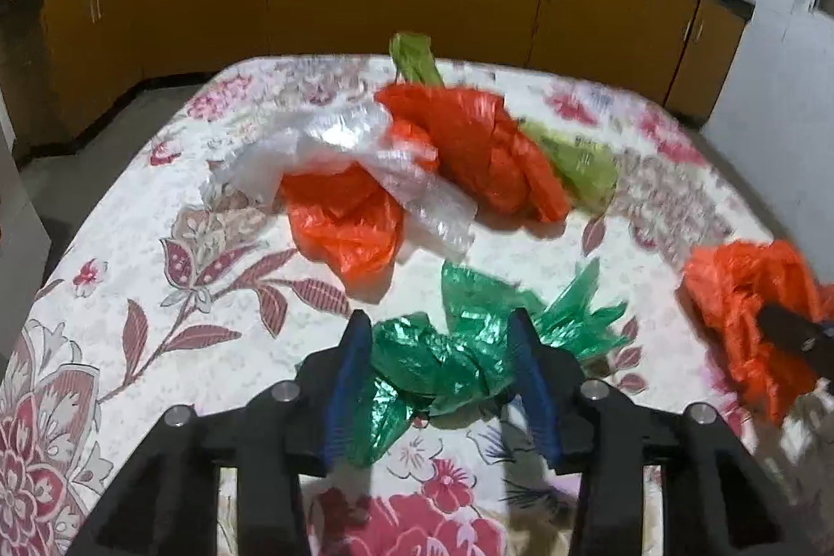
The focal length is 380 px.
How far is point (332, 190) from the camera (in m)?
0.188
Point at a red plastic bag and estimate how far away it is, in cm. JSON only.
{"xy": [731, 280], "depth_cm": 15.8}
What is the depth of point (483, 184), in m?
0.201
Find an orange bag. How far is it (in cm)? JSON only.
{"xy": [485, 152], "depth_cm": 19.4}
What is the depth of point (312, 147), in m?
0.172
